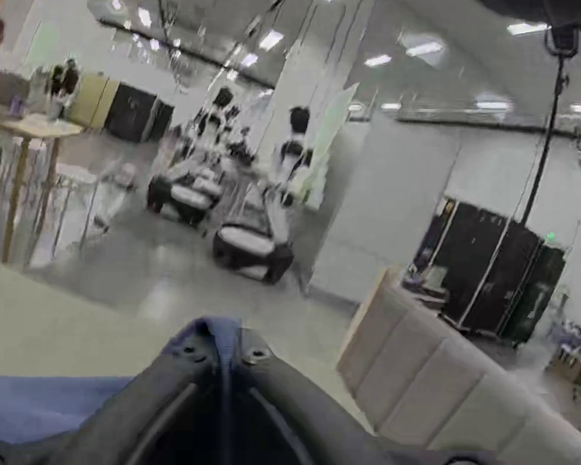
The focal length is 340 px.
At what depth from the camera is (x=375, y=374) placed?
37.90 inches

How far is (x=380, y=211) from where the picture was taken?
314.9 centimetres

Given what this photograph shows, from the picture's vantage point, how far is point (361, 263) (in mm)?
3259

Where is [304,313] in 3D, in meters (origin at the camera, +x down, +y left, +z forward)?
(0.658, -0.122, 2.734)

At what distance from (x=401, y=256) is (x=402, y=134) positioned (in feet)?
3.902

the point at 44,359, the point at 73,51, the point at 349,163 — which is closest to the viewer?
the point at 44,359

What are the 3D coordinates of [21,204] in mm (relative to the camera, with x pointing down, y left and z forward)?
(-162, 2120, 2085)

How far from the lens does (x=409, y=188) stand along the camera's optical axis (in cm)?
313.9

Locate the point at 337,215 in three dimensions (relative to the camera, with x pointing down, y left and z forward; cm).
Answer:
(-14.5, -43.1, 308.9)

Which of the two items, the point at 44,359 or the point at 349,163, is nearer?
the point at 44,359

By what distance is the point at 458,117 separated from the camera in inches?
297.23

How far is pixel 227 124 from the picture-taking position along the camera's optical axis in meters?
3.559

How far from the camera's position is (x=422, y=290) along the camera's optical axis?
144.15 inches

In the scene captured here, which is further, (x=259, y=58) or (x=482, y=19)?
(x=259, y=58)

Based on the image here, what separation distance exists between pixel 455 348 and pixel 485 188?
696.5cm

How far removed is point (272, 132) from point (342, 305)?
351.1 centimetres

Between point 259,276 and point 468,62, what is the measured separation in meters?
7.235

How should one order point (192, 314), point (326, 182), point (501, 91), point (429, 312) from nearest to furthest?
1. point (429, 312)
2. point (192, 314)
3. point (326, 182)
4. point (501, 91)

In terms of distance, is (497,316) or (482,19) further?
(482,19)

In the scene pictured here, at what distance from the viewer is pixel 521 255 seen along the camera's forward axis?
362.0cm

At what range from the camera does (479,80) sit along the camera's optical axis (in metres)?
7.029

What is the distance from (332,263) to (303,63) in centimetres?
394.0

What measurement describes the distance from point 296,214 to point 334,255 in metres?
0.712
